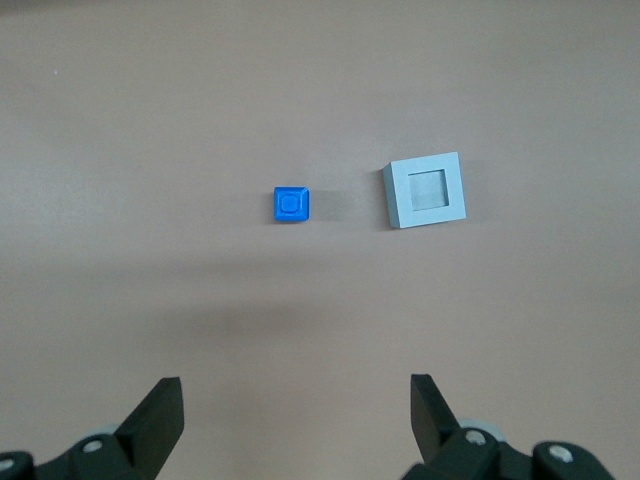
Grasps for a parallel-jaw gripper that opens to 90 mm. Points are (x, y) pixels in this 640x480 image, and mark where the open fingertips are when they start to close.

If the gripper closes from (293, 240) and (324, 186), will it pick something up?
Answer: No

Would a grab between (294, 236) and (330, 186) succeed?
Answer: No

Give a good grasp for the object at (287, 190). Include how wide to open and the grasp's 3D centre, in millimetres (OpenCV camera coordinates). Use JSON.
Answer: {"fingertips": [[270, 203], [315, 203]], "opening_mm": 65, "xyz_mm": [-46, -53, 555]}

